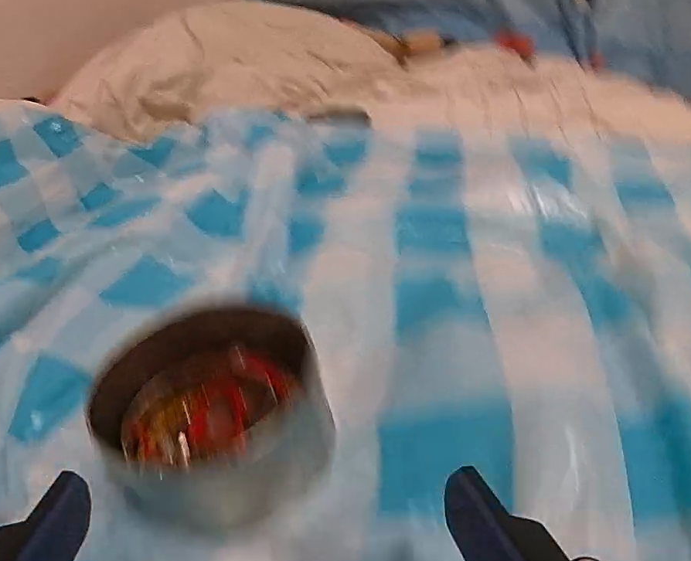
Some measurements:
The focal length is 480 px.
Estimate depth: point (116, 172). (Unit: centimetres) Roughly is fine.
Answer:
55 cm.
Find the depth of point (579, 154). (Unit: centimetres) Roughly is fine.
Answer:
43 cm.
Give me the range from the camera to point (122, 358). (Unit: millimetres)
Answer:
202 mm.
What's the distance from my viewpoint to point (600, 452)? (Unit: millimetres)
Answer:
157 mm.
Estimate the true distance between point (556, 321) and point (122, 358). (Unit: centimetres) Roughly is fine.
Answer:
21 cm.
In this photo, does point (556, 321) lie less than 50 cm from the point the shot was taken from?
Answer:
Yep.
